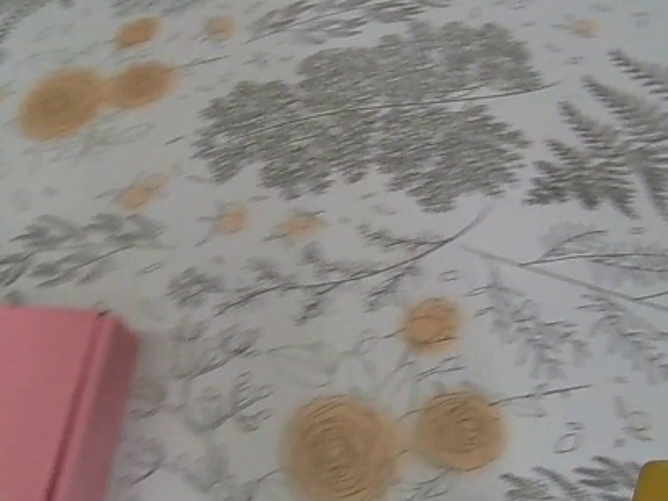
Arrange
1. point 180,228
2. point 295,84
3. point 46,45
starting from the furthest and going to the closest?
point 46,45
point 295,84
point 180,228

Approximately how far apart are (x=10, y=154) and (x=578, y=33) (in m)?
0.272

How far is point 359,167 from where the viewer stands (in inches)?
10.71

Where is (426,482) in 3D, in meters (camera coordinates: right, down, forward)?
(0.030, 0.075, 0.208)

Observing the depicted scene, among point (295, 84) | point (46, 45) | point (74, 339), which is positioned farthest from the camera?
point (46, 45)

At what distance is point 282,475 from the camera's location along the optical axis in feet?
0.702

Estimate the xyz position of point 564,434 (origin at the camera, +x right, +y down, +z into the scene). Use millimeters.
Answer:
(75, 60, 210)

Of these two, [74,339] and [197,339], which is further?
[197,339]

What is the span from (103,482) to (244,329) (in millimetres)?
72

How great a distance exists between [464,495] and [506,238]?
9.6 cm

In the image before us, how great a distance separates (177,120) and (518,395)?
192mm

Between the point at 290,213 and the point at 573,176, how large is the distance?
4.50 inches

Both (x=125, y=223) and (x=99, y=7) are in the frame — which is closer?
(x=125, y=223)

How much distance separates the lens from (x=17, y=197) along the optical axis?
0.288 meters

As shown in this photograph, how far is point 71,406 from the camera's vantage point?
0.674 feet

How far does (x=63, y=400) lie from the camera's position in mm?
207

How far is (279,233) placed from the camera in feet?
0.856

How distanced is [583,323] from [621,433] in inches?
1.52

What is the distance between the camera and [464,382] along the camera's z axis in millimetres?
222

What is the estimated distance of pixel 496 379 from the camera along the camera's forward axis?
222 mm

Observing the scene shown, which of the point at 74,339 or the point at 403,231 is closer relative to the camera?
the point at 74,339

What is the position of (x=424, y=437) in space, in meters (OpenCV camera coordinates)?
(0.030, 0.063, 0.215)

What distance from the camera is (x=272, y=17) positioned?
0.325 metres
